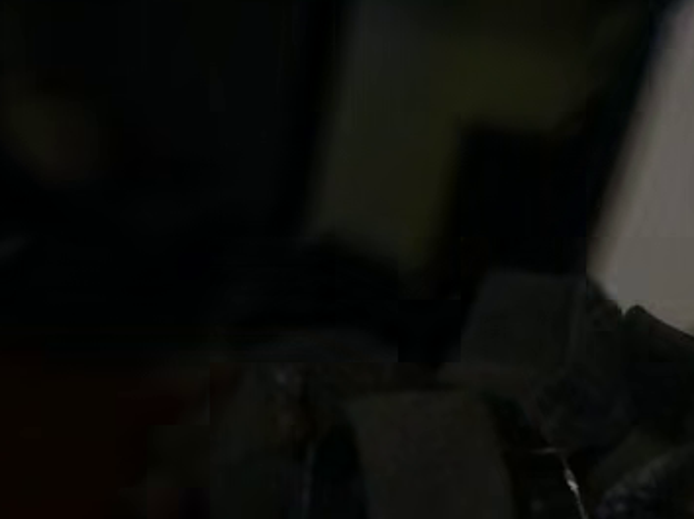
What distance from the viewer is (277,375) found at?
0.406ft

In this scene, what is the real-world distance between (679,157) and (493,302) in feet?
2.493

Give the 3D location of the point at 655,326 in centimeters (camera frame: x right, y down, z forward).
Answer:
(5.0, 1.1, 12.8)

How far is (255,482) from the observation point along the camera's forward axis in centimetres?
11.8

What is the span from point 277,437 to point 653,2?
0.846 metres

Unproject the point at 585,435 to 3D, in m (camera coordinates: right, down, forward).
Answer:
(0.034, 0.025, 0.111)

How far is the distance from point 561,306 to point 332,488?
0.177ft

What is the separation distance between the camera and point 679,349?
0.126 metres

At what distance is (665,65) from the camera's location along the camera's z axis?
0.821m

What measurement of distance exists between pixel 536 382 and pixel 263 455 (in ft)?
0.138

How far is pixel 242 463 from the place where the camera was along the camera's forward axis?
0.121m

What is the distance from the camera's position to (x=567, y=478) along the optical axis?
87mm

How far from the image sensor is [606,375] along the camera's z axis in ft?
0.383

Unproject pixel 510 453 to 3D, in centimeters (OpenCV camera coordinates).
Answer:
(1.9, 2.2, 9.0)

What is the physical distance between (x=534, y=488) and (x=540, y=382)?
0.031 m

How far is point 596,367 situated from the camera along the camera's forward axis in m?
0.117

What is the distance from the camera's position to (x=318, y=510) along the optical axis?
8.2 cm
